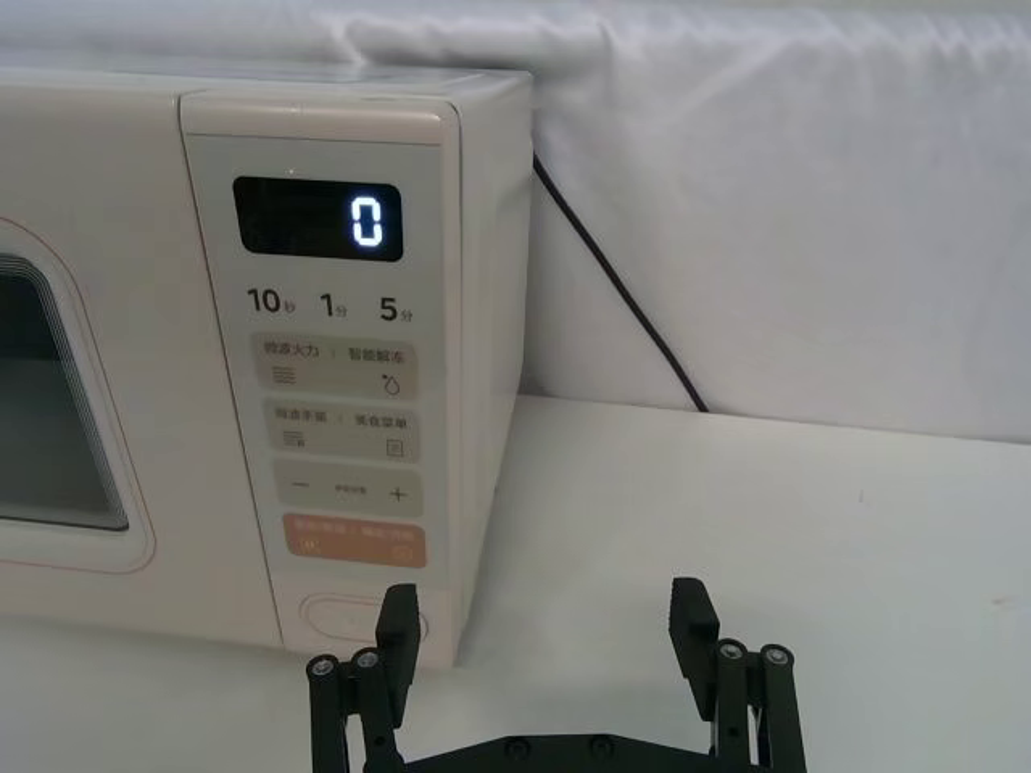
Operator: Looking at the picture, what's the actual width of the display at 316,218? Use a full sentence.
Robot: The real-world width of the display at 316,218 is close to 2.3 cm.
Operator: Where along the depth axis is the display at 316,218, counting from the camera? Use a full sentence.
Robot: Relative to the camera, the display at 316,218 sits at a depth of 19.4 cm.
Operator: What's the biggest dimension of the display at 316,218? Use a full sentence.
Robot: A ruler laid along the display at 316,218 would read about 5.2 cm.
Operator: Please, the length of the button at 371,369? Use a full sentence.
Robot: Along its longest axis, the button at 371,369 measures 5.7 cm.
